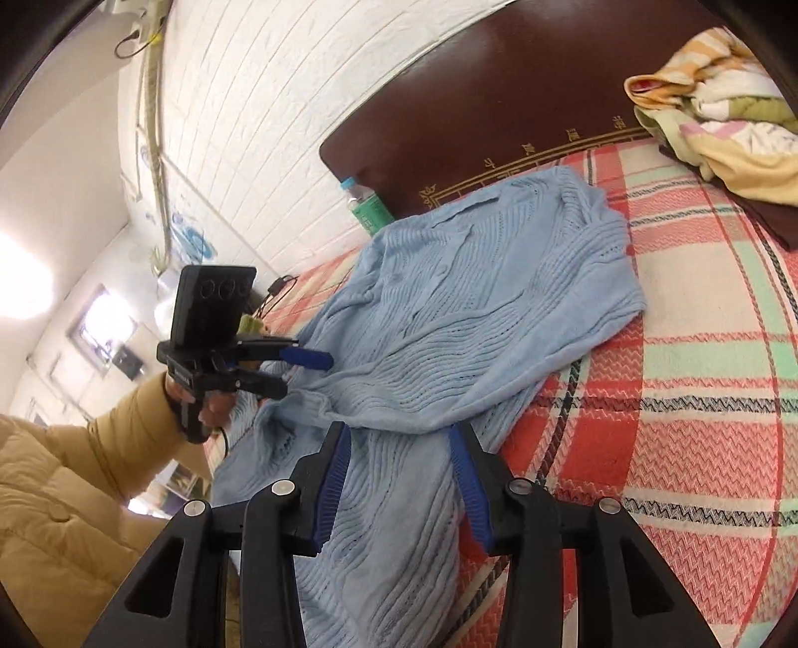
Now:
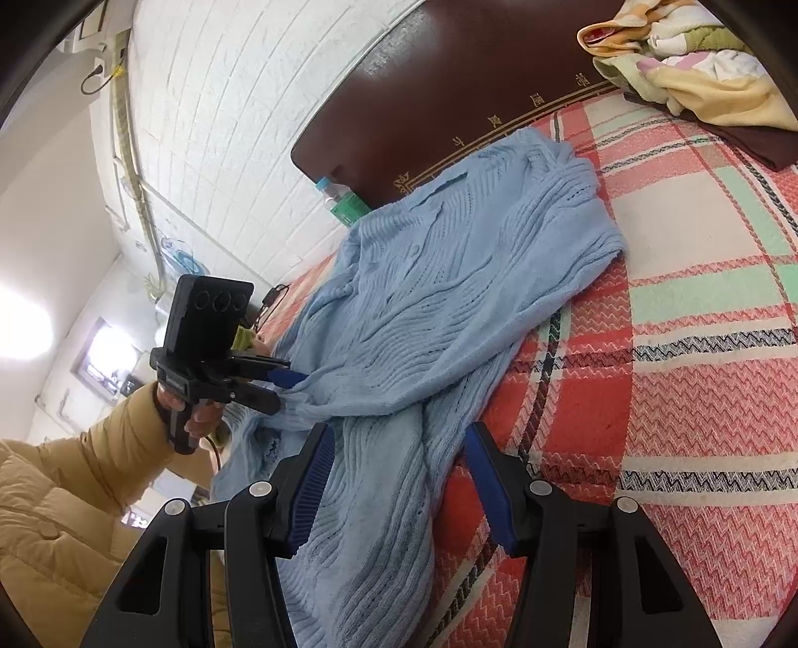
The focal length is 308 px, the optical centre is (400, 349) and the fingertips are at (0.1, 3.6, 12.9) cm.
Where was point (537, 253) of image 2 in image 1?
[570, 303]
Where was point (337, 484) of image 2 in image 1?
[359, 488]
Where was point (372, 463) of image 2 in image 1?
[402, 475]
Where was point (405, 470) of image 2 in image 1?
[437, 485]
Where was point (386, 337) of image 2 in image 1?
[418, 356]
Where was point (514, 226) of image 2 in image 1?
[551, 272]
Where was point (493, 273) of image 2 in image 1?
[523, 310]
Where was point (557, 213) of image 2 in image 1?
[592, 268]
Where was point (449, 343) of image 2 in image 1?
[480, 371]
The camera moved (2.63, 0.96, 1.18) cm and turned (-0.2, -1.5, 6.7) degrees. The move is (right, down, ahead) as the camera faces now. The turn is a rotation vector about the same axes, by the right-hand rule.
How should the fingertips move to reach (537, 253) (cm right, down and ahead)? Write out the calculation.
Match in image 1: (570, 303)
Lens distortion: too large to triangulate
Depth by eye ≈ 13.3 cm
Right of the camera ≈ 6.6 cm
Down from the camera ≈ -4.7 cm
From the fingertips = (right, down, depth) - fingertips = (6.6, -4.7, 13.3) - (0.1, 3.6, 12.9) = (6.5, -8.3, 0.4) cm
Would the fingertips close on that exact spot? no
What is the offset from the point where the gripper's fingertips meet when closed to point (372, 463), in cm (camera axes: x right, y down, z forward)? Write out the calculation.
Match in image 1: (402, 475)
Lens distortion: small
With the camera's turn undone = (402, 475) rotated by (0.2, 1.5, -6.7) degrees = (425, 472)
Parallax in x = 425 - 372 = 53 px
Pixels from centre = 425 - 400 = 25 px
Depth = (focal length × move right - pixels from centre × move ahead) / parallax = (308 × 2.63 - 25 × 1.18) / 53 = (810.04 - 29.5) / 53 = 780.54 / 53 = 14.7 cm
Right of the camera ≈ -1.4 cm
Down from the camera ≈ 5.7 cm
From the fingertips = (right, down, depth) - fingertips = (-1.4, 5.7, 14.7) - (0.1, 3.6, 12.9) = (-1.5, 2.1, 1.8) cm
Would the fingertips close on that exact spot? no
